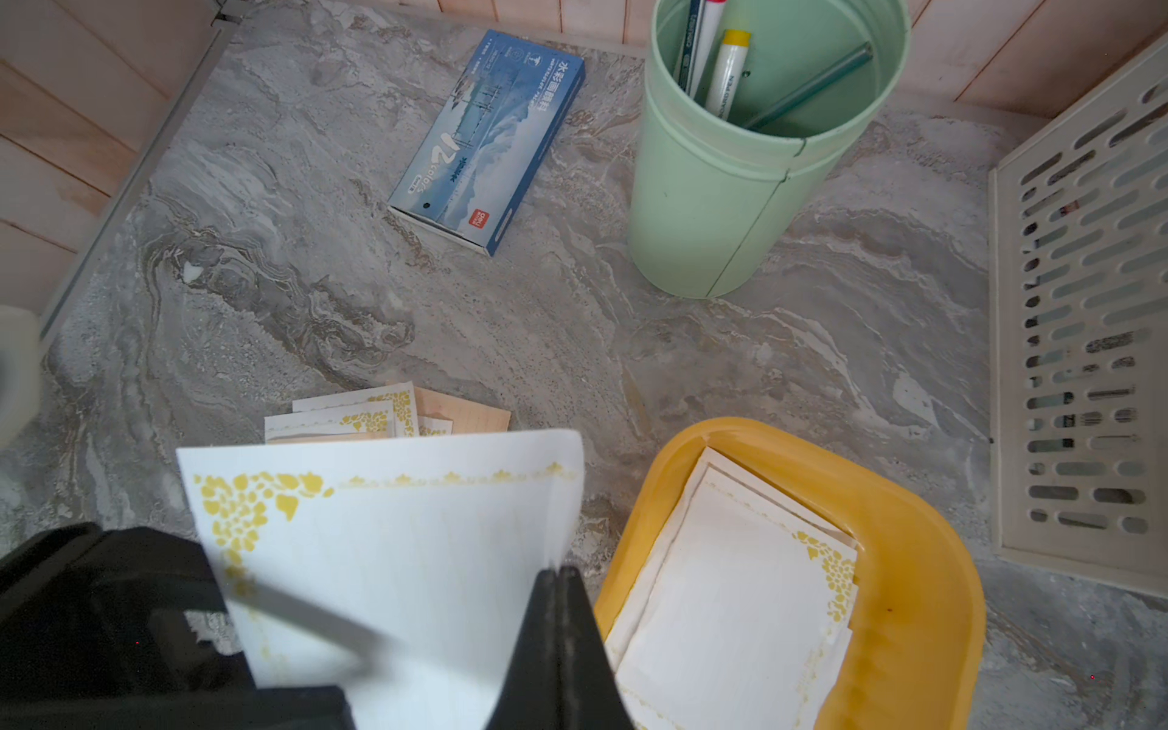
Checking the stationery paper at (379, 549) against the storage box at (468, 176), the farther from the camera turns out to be the storage box.
